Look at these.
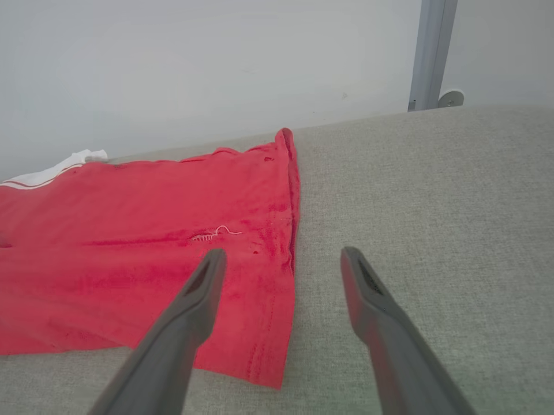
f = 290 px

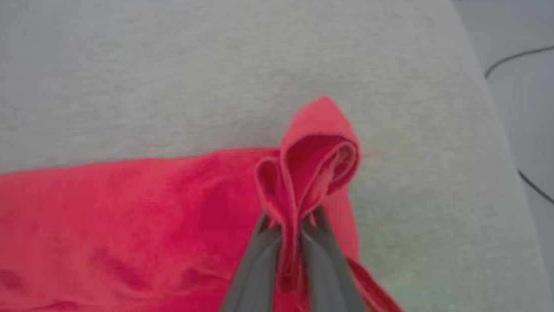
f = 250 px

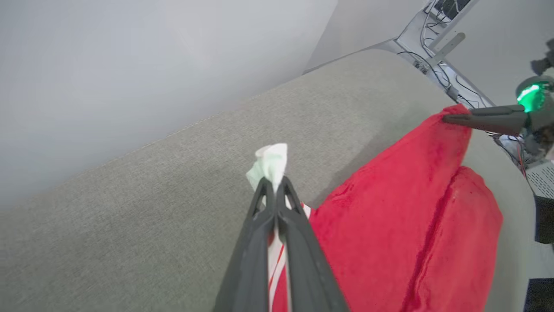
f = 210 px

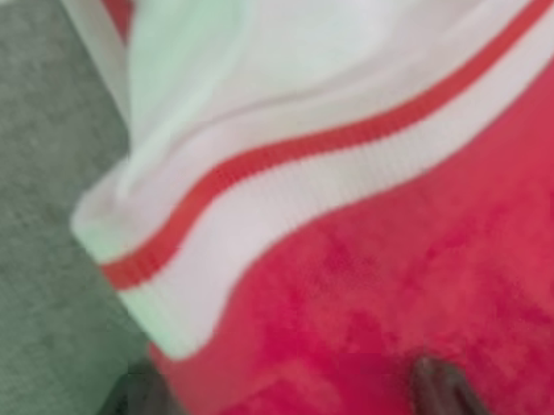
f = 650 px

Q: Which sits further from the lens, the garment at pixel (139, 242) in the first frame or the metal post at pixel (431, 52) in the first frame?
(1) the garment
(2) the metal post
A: 2
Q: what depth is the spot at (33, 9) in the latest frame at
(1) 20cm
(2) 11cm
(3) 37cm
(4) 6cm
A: 2
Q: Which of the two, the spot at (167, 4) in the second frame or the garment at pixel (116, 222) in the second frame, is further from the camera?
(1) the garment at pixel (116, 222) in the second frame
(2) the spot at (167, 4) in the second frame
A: 2
